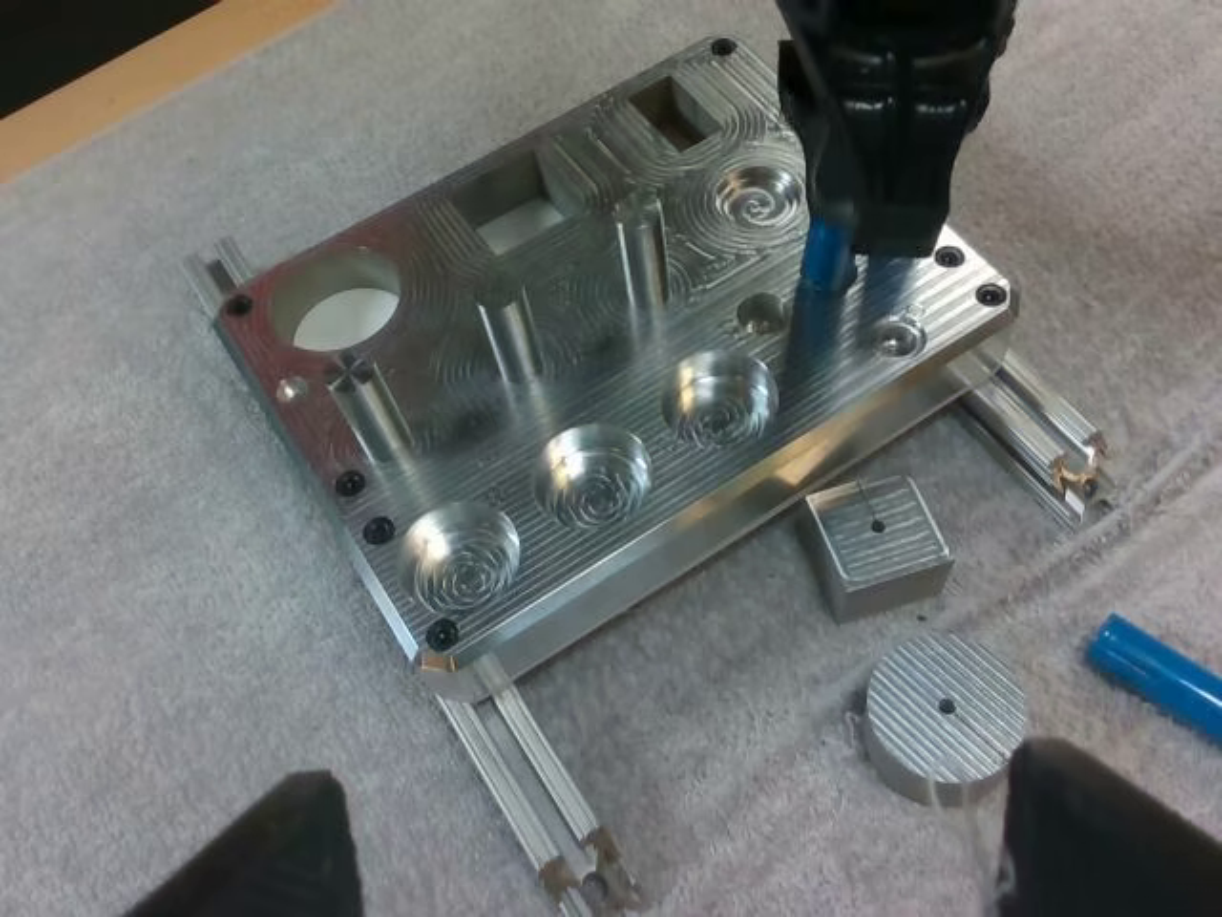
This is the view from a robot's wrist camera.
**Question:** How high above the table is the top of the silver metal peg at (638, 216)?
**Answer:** Its top is 0.101 m up.

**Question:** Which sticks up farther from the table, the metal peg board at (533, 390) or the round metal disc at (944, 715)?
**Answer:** The metal peg board is taller.

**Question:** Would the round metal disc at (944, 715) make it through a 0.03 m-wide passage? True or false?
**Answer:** false

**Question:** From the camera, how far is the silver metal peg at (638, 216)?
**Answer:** Looks like 0.390 m.

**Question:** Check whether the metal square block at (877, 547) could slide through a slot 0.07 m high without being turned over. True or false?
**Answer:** true

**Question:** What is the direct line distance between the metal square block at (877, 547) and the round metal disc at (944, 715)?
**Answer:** Close to 0.061 m.

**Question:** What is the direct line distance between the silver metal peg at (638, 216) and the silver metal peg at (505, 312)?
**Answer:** I'd say 0.056 m.

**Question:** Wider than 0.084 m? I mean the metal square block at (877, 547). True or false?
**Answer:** false

